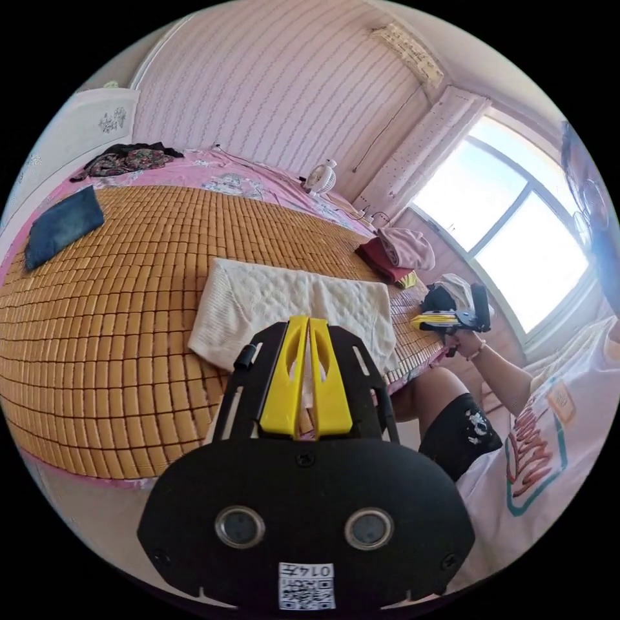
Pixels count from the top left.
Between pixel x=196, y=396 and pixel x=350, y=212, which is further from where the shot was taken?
pixel x=350, y=212
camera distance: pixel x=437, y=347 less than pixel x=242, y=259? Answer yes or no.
no
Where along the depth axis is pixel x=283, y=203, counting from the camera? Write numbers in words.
eighty-four centimetres
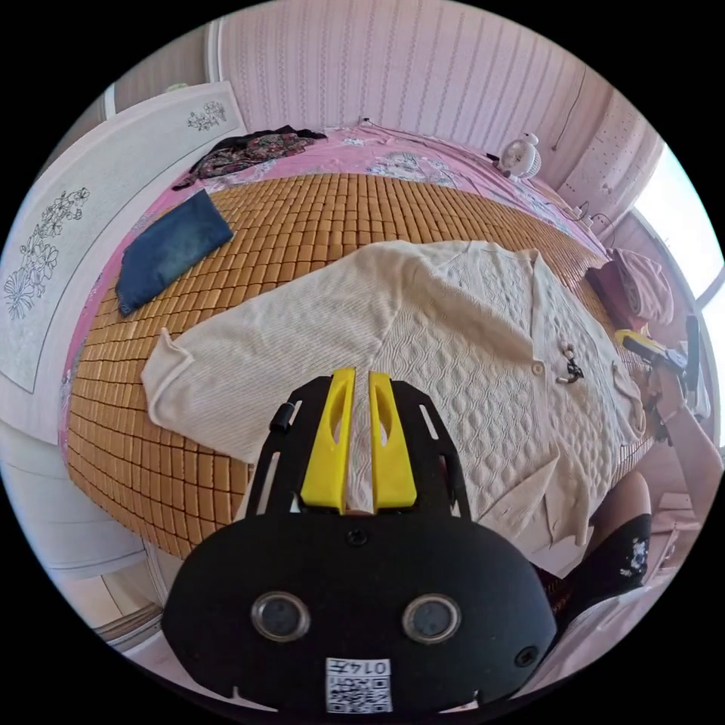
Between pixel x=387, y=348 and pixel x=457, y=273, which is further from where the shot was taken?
pixel x=457, y=273
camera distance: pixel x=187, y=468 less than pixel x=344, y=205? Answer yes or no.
yes
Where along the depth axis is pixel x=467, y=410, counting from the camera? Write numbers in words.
twenty-four centimetres
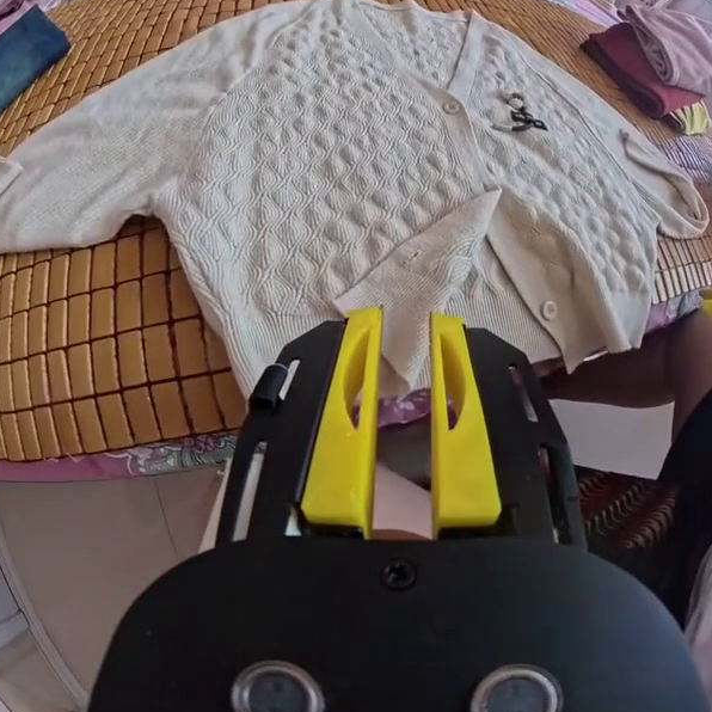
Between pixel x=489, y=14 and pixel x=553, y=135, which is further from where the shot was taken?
pixel x=489, y=14
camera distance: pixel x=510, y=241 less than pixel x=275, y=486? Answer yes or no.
no
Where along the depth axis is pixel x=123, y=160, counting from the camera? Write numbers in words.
twenty-five centimetres
